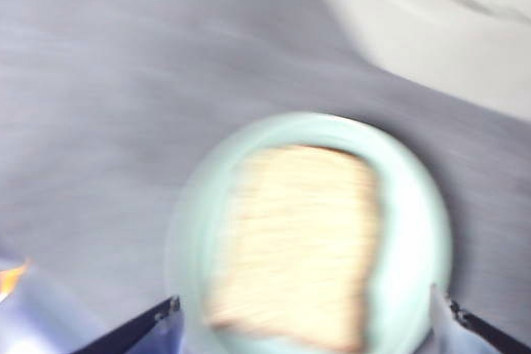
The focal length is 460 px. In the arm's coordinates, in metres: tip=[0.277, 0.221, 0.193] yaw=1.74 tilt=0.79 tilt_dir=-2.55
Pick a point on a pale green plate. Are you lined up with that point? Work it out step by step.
Pale green plate: pixel (401, 307)
Going straight down, the gripper lands at: (418, 348)
Offset right in the picture ≈ -0.009 m
Offset up in the picture ≈ 0.026 m
Picture right, in the arm's axes = (cos(yaw), sin(yaw)) = (cos(1.74), sin(1.74)) = (-0.168, 0.986)
Picture up, in the arm's axes = (-sin(yaw), cos(yaw)) = (-0.986, -0.168)
Move = offset right * picture right + offset up * picture up = -0.009 * (-0.168, 0.986) + 0.026 * (-0.986, -0.168) = (-0.024, -0.013) m
New position = tip + move = (0.277, 0.221) + (-0.024, -0.013) = (0.253, 0.208) m
Length of the move = sqrt((-0.024)^2 + (-0.013)^2) = 0.027 m
Lined up (within 0.02 m)? 0.027 >= 0.02, so no
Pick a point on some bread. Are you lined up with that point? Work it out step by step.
Bread: pixel (300, 241)
Going straight down, the gripper lands at: (418, 348)
Offset right in the picture ≈ -0.072 m
Offset up in the picture ≈ 0.071 m
Picture right, in the arm's axes = (cos(yaw), sin(yaw)) = (cos(1.74), sin(1.74)) = (-0.168, 0.986)
Picture up, in the arm's axes = (-sin(yaw), cos(yaw)) = (-0.986, -0.168)
Move = offset right * picture right + offset up * picture up = -0.072 * (-0.168, 0.986) + 0.071 * (-0.986, -0.168) = (-0.058, -0.083) m
New position = tip + move = (0.277, 0.221) + (-0.058, -0.083) = (0.219, 0.138) m
Length of the move = sqrt((-0.058)^2 + (-0.083)^2) = 0.101 m
Lined up (within 0.02 m)? 0.101 >= 0.02, so no
